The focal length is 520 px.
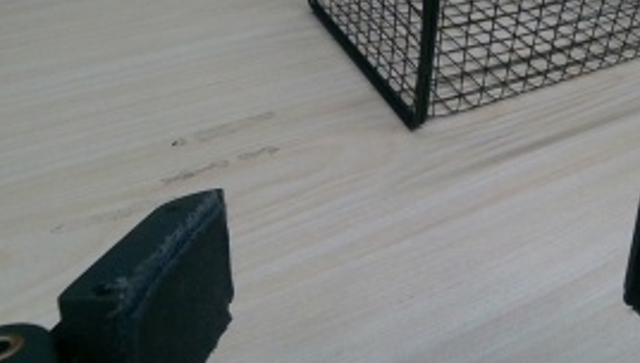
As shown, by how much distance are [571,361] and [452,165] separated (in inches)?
3.95

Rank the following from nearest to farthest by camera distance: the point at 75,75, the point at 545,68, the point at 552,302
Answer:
the point at 552,302, the point at 545,68, the point at 75,75

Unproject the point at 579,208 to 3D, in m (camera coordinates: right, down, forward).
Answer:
(0.110, 0.012, 0.208)

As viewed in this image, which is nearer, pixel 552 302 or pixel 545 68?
pixel 552 302

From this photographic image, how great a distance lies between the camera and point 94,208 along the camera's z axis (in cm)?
23.6

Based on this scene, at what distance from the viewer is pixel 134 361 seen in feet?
0.219

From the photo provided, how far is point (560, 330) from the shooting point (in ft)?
0.562

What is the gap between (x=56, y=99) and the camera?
29.8cm

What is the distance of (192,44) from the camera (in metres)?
0.329

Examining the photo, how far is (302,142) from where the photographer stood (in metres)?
0.255

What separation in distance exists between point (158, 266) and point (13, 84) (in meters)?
0.287

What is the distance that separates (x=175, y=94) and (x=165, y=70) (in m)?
0.026

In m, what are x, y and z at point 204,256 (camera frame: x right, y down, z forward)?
(-0.018, 0.012, 0.087)

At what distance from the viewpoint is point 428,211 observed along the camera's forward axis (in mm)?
216

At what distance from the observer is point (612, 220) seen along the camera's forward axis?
202mm

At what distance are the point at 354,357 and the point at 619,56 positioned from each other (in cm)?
23.8

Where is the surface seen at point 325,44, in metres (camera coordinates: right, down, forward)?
(0.005, -0.083, 0.318)

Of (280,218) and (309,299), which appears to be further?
(280,218)

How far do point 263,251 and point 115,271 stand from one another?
14.0 cm

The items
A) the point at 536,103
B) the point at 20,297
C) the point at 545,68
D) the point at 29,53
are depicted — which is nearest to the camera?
the point at 20,297

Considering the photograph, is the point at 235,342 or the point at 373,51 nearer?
the point at 235,342

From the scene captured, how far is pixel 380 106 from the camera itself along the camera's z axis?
0.270 metres

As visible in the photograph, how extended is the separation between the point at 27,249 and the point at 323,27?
204mm
